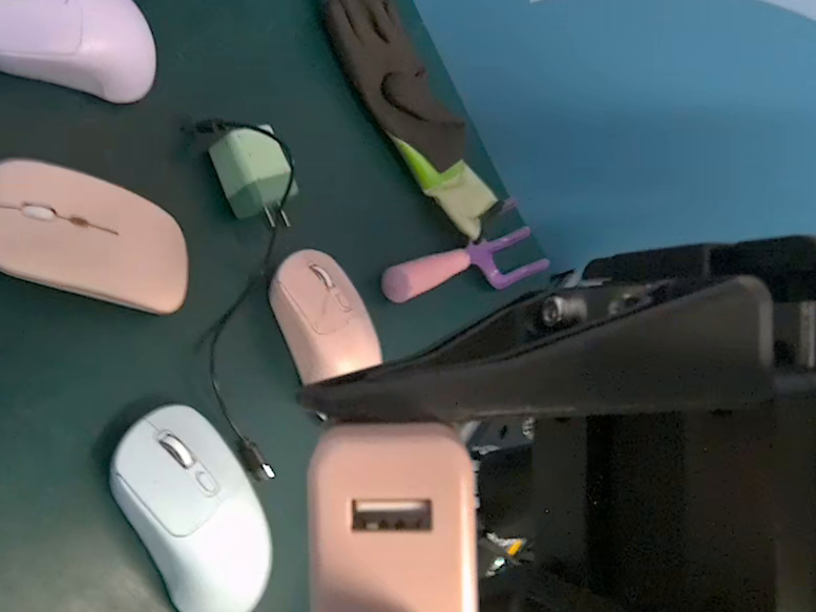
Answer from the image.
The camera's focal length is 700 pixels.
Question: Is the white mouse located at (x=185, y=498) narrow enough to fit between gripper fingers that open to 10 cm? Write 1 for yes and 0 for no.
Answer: 1

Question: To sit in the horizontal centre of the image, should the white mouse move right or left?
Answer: right

